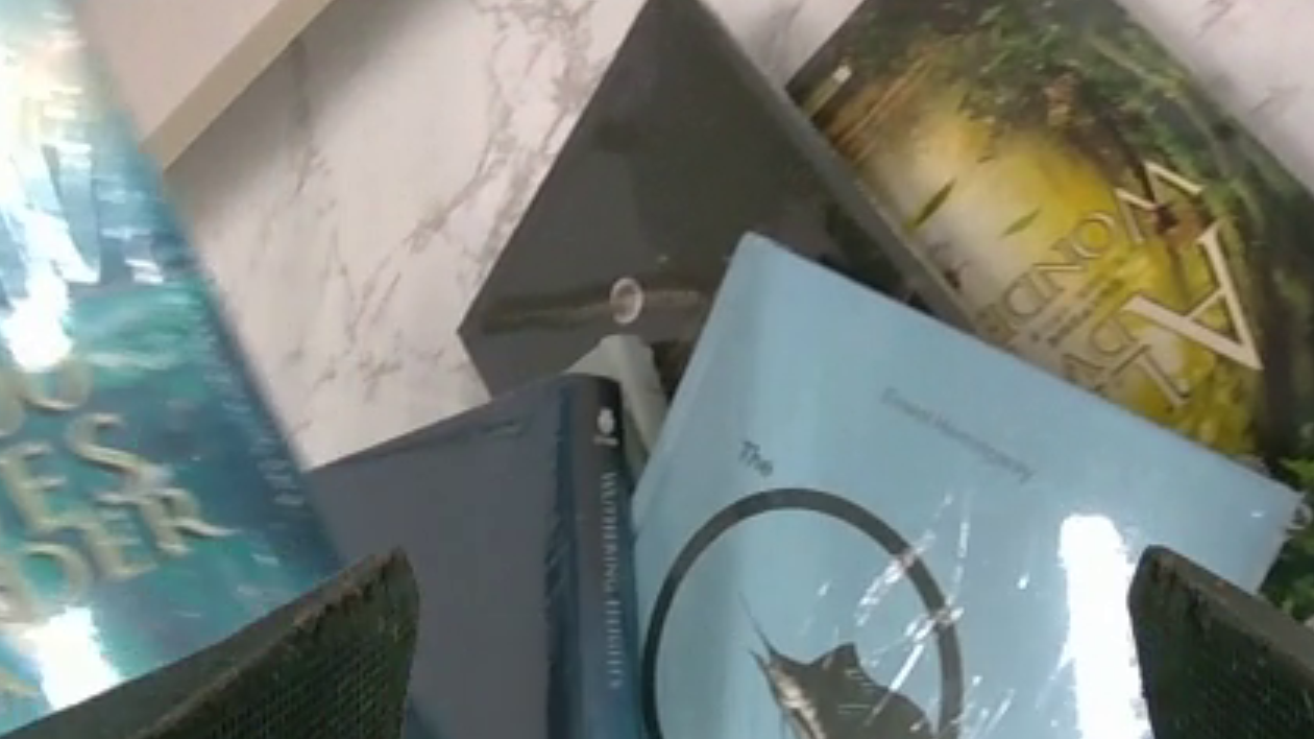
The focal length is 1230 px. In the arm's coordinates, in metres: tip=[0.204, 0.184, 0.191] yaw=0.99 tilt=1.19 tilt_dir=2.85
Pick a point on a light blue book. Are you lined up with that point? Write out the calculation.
Light blue book: pixel (896, 527)
Spot straight below the gripper: (1211, 632)
Error right in the image ≈ -0.051 m
Error up in the image ≈ 0.024 m
Image right, in the arm's axes = (cos(yaw), sin(yaw)) = (cos(0.99), sin(0.99)) = (0.549, 0.836)
Image up, in the arm's axes = (-sin(yaw), cos(yaw)) = (-0.836, 0.549)
Move = error right · image right + error up · image up = -0.051 · (0.549, 0.836) + 0.024 · (-0.836, 0.549) = (-0.048, -0.029) m
New position = tip + move = (0.204, 0.184) + (-0.048, -0.029) = (0.156, 0.155) m
Distance to move = √((-0.048)² + (-0.029)²) = 0.056 m
Lined up (within 0.02 m)? 0.056 ≥ 0.02, so no
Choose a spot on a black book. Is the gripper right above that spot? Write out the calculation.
Black book: pixel (686, 155)
Spot straight below the gripper: (1211, 632)
Error right in the image ≈ -0.130 m
Error up in the image ≈ 0.143 m
Image right, in the arm's axes = (cos(yaw), sin(yaw)) = (cos(0.99), sin(0.99)) = (0.549, 0.836)
Image up, in the arm's axes = (-sin(yaw), cos(yaw)) = (-0.836, 0.549)
Move = error right · image right + error up · image up = -0.130 · (0.549, 0.836) + 0.143 · (-0.836, 0.549) = (-0.191, -0.030) m
New position = tip + move = (0.204, 0.184) + (-0.191, -0.030) = (0.013, 0.154) m
Distance to move = √((-0.191)² + (-0.030)²) = 0.193 m
Lined up (within 0.02 m)? 0.193 ≥ 0.02, so no
